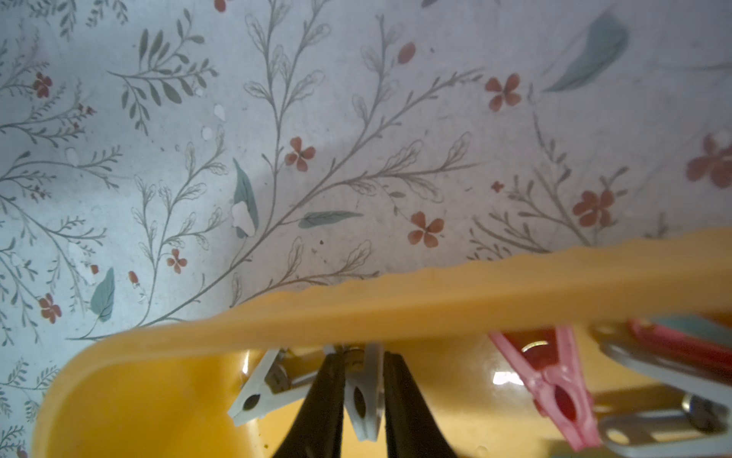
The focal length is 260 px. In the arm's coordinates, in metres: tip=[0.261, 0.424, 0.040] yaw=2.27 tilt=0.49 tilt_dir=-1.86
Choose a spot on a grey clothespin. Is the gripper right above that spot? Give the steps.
Grey clothespin: pixel (366, 397)
Going straight down, the gripper lands at: (365, 369)
Offset right in the image: about 0.000 m
Offset up in the image: about -0.009 m
Image right, in the arm's axes = (cos(yaw), sin(yaw)) = (cos(2.27), sin(2.27)) = (-0.644, 0.765)
Image up, in the arm's axes = (-sin(yaw), cos(yaw)) = (-0.765, -0.644)
Move = offset right * image right + offset up * image up = 0.000 * (-0.644, 0.765) + (-0.009) * (-0.765, -0.644) = (0.007, 0.006) m
Goal = tip + move = (0.261, 0.424) + (0.007, 0.006) = (0.268, 0.430) m
Distance to move = sqrt(0.007^2 + 0.006^2) = 0.009 m
Lined up (within 0.02 m)? 0.009 < 0.02, so yes
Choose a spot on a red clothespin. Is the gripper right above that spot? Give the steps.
Red clothespin: pixel (554, 381)
Going straight down, the gripper lands at: (365, 369)
Offset right in the image: about 0.063 m
Offset up in the image: about 0.003 m
Image right, in the arm's axes = (cos(yaw), sin(yaw)) = (cos(2.27), sin(2.27)) = (-0.644, 0.765)
Image up, in the arm's axes = (-sin(yaw), cos(yaw)) = (-0.765, -0.644)
Move = offset right * image right + offset up * image up = 0.063 * (-0.644, 0.765) + 0.003 * (-0.765, -0.644) = (-0.043, 0.046) m
Goal = tip + move = (0.261, 0.424) + (-0.043, 0.046) = (0.218, 0.470) m
Distance to move = sqrt((-0.043)^2 + 0.046^2) = 0.063 m
Lined up (within 0.02 m)? 0.063 >= 0.02, so no
